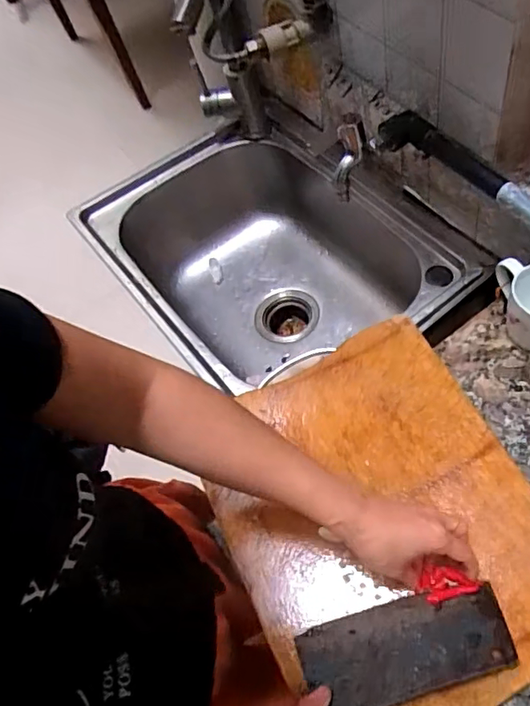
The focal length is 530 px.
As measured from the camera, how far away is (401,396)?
0.565 m

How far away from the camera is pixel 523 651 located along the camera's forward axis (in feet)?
1.376

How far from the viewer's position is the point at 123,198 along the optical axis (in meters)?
0.879

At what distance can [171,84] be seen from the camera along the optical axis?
205.8 cm

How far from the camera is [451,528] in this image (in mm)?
448

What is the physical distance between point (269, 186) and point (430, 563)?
27.39 inches

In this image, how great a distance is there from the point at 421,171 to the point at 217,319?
0.427 m

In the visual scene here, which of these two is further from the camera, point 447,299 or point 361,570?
point 447,299

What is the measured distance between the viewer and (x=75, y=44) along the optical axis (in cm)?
230.0

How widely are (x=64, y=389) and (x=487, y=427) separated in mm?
400

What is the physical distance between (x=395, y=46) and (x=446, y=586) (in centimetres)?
58.9

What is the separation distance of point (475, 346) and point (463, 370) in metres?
0.037

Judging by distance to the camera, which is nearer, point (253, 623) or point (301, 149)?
point (253, 623)

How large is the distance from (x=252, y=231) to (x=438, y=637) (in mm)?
750

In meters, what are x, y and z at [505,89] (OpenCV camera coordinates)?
(0.240, -0.258, 0.493)

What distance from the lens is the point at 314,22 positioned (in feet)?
2.216

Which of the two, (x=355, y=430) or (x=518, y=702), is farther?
(x=355, y=430)

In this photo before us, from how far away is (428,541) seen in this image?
42.2 centimetres

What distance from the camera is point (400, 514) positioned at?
433 mm

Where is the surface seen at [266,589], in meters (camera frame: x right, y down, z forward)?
(0.009, 0.231, 0.515)

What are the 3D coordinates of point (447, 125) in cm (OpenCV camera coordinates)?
(21.7, -26.2, 59.4)

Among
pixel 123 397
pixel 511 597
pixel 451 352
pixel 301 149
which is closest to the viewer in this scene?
pixel 123 397

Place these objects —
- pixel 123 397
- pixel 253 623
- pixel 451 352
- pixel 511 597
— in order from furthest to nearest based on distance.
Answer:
pixel 451 352 > pixel 253 623 > pixel 511 597 > pixel 123 397
